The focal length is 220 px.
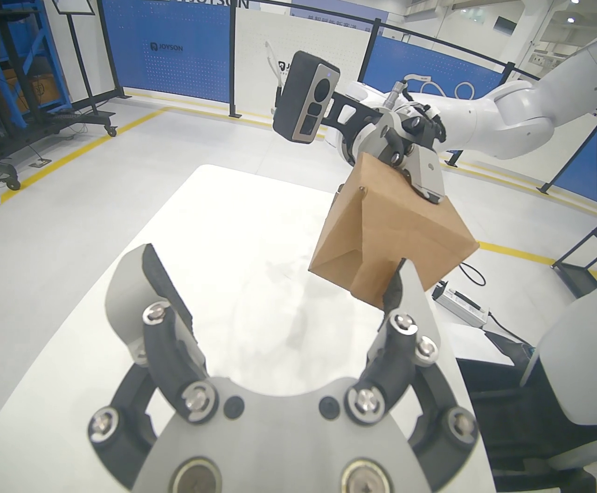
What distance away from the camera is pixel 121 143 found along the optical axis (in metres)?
1.94

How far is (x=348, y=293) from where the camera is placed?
41.6cm

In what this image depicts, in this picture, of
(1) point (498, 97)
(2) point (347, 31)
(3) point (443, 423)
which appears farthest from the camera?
(2) point (347, 31)

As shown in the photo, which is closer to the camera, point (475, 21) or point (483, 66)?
point (483, 66)

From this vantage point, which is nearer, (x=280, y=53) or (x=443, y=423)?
(x=443, y=423)

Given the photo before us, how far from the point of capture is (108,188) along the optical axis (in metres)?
1.46

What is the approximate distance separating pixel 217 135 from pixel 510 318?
288.7cm

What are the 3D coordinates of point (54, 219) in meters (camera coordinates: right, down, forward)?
(-1.320, -0.179, 1.195)

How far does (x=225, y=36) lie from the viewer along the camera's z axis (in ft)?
7.53

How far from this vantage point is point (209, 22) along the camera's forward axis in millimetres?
2218

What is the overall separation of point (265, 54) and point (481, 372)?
125.49 inches

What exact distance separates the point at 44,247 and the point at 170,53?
8.823 ft

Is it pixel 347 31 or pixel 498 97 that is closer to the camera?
pixel 498 97

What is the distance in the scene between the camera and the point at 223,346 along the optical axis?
1.007 feet

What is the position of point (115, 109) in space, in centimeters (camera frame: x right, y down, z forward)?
(-200.9, -167.0, 250.2)

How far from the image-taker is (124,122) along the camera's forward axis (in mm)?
2281

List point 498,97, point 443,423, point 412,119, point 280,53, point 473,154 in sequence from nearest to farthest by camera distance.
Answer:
point 443,423, point 412,119, point 498,97, point 280,53, point 473,154

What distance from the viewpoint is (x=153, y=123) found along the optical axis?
236.0cm

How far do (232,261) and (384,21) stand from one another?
13.783ft

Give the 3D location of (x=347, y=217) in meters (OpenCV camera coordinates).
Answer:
(0.039, -0.021, 0.141)

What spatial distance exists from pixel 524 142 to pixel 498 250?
191.5 centimetres

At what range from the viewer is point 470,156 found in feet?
9.54

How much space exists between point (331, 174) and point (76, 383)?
2.21m
